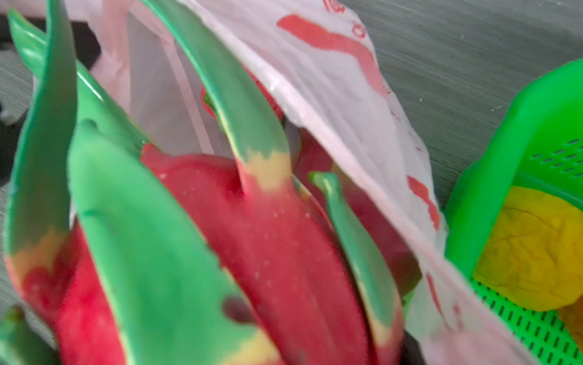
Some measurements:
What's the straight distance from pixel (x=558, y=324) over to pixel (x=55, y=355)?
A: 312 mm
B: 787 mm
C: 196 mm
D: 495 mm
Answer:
A
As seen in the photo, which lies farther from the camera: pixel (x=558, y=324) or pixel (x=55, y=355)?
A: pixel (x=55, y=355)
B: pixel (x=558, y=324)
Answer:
B
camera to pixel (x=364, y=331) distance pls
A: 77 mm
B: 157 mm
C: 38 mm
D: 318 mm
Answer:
A
